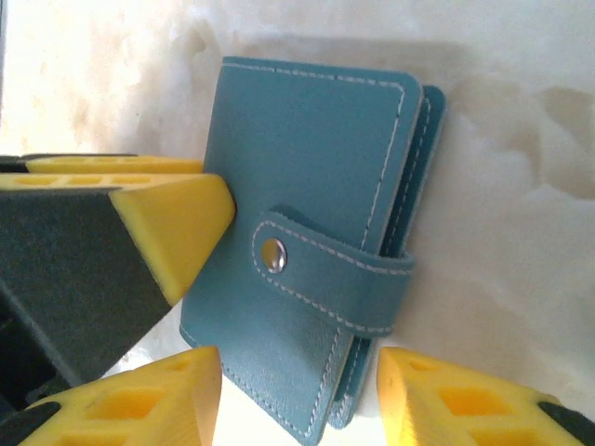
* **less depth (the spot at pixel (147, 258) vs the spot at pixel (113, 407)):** The spot at pixel (113, 407)
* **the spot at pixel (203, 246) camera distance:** 10.8 cm
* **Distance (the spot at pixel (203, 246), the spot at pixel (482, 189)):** 7.7 cm
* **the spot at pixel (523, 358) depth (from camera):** 8.7 cm
